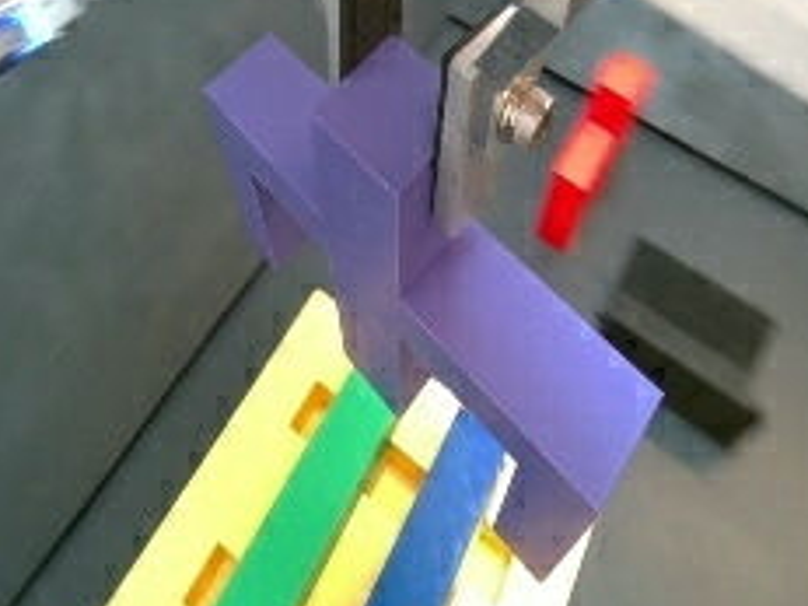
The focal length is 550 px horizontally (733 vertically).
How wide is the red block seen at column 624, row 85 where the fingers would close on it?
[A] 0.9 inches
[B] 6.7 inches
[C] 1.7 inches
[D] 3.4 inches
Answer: C
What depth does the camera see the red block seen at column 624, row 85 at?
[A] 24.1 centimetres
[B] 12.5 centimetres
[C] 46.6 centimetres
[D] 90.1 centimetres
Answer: C
